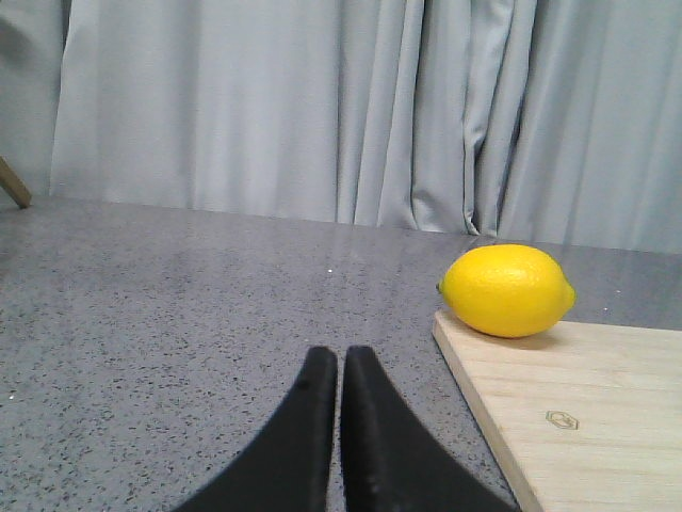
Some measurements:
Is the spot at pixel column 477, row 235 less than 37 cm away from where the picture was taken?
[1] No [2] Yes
[1] No

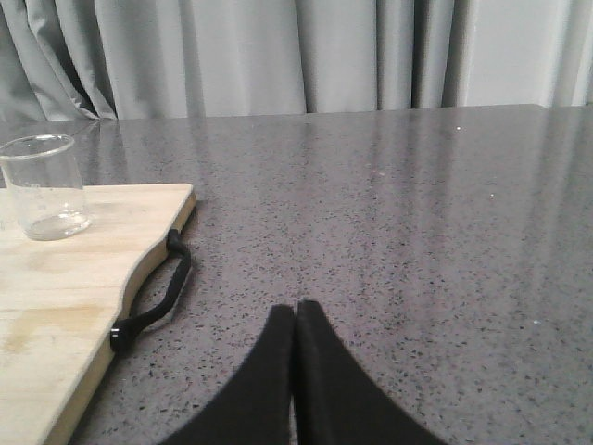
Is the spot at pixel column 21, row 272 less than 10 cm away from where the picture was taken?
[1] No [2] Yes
[1] No

